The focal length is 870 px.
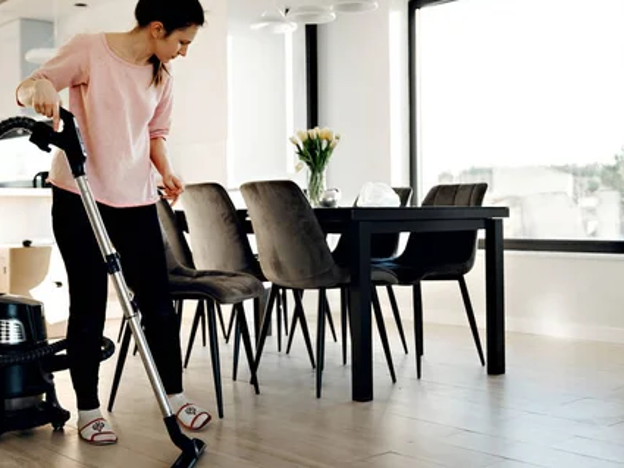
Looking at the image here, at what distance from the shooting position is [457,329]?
16.9 feet

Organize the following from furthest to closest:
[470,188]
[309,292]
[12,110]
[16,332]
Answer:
[12,110]
[309,292]
[470,188]
[16,332]

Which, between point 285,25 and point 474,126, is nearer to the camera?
point 285,25

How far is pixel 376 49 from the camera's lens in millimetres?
5889

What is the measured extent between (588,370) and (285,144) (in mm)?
2904

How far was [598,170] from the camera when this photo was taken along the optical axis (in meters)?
4.92

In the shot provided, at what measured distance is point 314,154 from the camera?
4062 mm

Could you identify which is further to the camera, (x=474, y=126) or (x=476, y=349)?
(x=474, y=126)

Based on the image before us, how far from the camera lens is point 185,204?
366cm

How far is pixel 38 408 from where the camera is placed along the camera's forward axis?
273 cm

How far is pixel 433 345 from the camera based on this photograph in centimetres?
450

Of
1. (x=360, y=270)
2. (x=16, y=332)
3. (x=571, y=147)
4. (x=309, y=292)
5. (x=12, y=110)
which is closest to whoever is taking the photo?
(x=16, y=332)

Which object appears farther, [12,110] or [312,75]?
[12,110]

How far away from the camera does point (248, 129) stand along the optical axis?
5.82 m

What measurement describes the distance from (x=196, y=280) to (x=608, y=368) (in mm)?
1884

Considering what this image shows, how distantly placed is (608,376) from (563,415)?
2.68 feet

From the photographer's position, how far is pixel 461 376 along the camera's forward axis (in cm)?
362

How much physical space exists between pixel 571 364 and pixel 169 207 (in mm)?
1908

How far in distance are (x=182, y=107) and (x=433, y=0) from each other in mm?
1867

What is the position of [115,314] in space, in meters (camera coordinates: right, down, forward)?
(-1.28, 0.52, 5.63)

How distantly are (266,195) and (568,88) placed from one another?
2.53 metres

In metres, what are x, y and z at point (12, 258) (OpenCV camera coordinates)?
(-1.67, 0.14, 4.83)

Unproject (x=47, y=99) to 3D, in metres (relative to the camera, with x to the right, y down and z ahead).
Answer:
(-0.67, -0.34, 2.19)
